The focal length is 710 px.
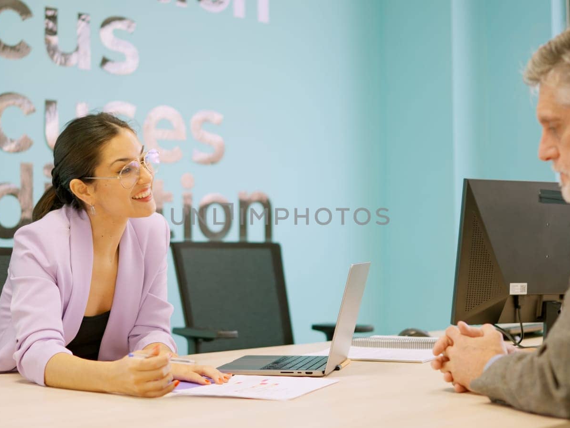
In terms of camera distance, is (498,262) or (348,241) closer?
(498,262)

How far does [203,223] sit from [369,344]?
4.97 feet

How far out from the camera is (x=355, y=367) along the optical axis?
1726 millimetres

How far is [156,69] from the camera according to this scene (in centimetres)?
330

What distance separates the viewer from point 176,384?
54.1 inches

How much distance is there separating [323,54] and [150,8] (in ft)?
3.60

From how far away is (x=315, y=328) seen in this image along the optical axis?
2.85 m

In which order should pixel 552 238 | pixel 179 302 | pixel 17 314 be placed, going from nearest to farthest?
pixel 17 314 → pixel 552 238 → pixel 179 302

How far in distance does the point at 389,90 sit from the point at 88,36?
189 cm

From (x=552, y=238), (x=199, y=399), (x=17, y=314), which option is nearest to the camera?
(x=199, y=399)

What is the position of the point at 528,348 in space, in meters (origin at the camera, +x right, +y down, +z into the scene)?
(0.69, 0.38, 2.01)

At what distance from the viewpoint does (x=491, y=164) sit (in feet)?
13.2

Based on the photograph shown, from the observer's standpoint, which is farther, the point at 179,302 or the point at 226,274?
the point at 179,302

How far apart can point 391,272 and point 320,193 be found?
0.69 metres

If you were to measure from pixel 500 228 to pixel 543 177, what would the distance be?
2.04 metres

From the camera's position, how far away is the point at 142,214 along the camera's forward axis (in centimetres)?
196

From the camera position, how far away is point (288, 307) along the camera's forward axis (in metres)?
2.89

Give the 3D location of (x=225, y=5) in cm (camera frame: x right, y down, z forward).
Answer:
(-30, -105, 355)

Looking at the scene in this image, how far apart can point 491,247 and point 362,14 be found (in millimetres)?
2631

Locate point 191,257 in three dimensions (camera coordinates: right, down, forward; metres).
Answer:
(-0.36, 0.16, 2.68)

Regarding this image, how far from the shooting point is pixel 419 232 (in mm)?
4078

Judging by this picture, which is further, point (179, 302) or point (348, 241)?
point (348, 241)

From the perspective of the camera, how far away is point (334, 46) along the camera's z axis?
159 inches
